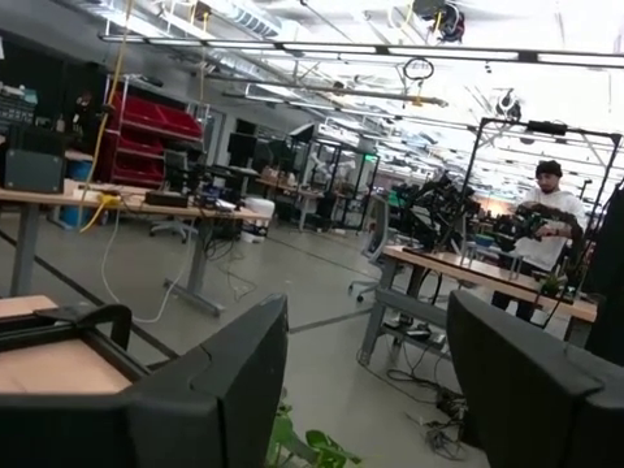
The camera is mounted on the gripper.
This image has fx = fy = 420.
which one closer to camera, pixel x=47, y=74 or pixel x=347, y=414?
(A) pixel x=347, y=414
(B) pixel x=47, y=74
(A)
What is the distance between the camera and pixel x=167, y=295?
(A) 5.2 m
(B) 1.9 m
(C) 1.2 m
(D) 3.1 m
(D)
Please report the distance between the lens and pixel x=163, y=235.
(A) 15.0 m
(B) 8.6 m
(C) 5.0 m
(C)
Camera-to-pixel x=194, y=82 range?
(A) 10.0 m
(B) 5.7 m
(B)
